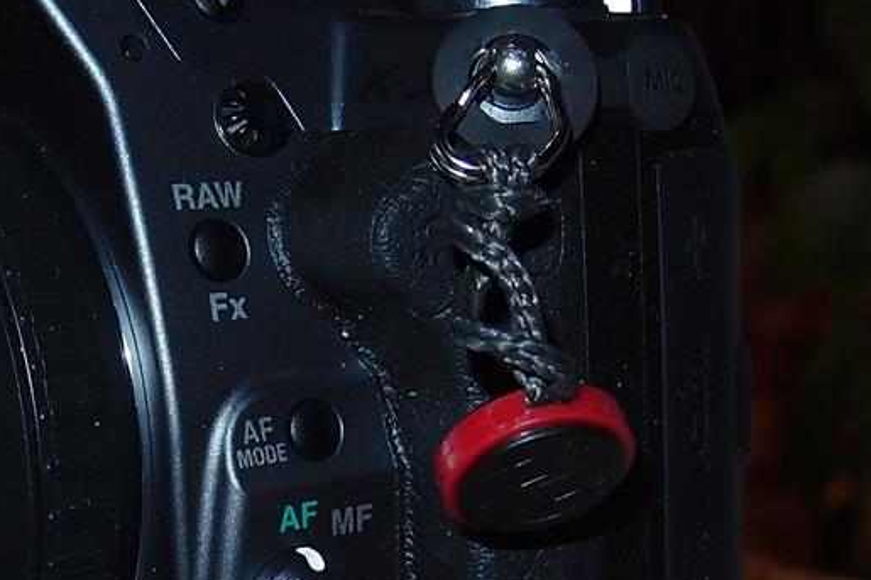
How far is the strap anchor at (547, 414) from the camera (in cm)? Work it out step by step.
Edge pixels: (535, 42), (535, 537)
True size ≈ 4.3 cm
Apparent size = 537 - 42 = 495 px
Focal length ≈ 1970 px
Depth = focal length · true size / apparent size = 1970 · 4.3 / 495 = 17.1 cm
